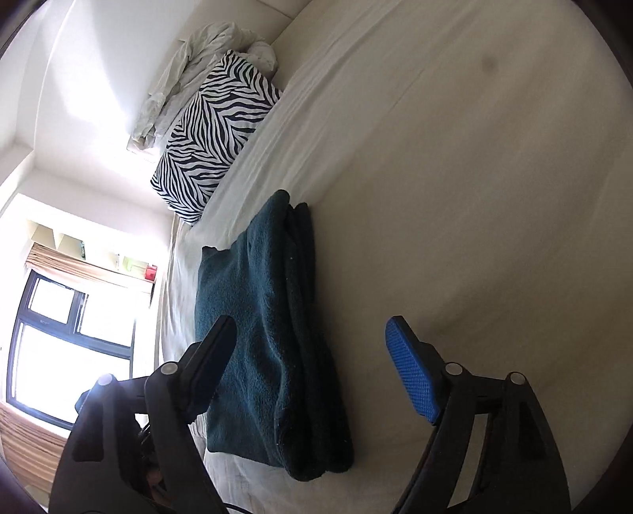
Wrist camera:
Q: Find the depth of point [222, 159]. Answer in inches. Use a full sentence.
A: Relative to the camera, point [222, 159] sits at a depth of 26.5 inches.
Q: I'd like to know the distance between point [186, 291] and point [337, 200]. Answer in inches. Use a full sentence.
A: The Euclidean distance from point [186, 291] to point [337, 200] measures 21.9 inches.
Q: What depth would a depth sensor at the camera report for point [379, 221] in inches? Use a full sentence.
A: Point [379, 221] has a depth from the camera of 6.8 inches.
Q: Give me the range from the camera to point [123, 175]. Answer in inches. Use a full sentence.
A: The depth of point [123, 175] is 67.5 inches.
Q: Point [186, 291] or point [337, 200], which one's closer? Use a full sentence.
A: Between point [337, 200] and point [186, 291], the lens is nearest to point [337, 200].
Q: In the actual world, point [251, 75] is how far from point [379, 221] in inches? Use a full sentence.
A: In the real scene, point [251, 75] and point [379, 221] are separated by 25.8 inches, point to point.
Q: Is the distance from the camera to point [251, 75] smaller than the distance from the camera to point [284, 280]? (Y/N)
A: N
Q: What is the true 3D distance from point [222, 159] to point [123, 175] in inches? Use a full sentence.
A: The direct distance between point [222, 159] and point [123, 175] works out to 72.8 inches.
